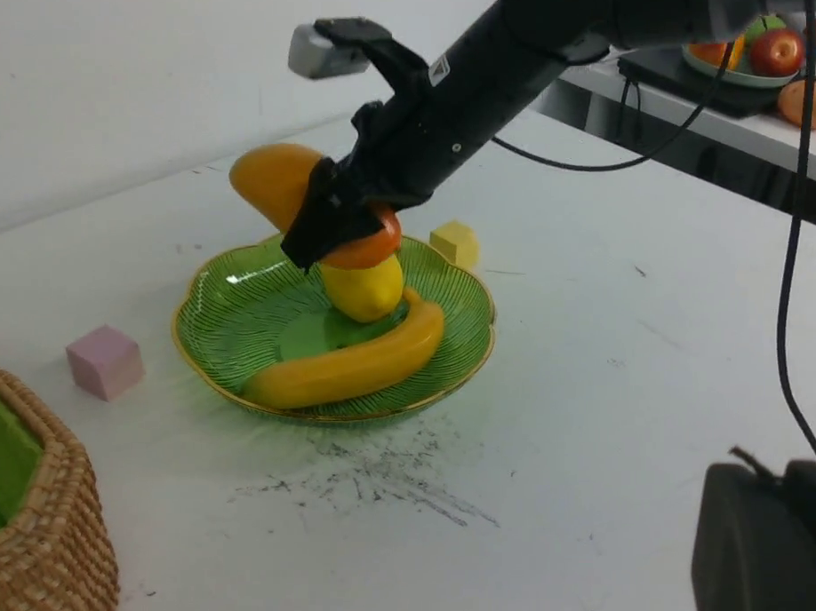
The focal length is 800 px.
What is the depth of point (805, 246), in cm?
86.5
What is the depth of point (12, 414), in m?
0.410
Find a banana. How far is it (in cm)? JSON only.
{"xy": [349, 372], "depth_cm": 57.7}
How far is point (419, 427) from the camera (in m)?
0.599
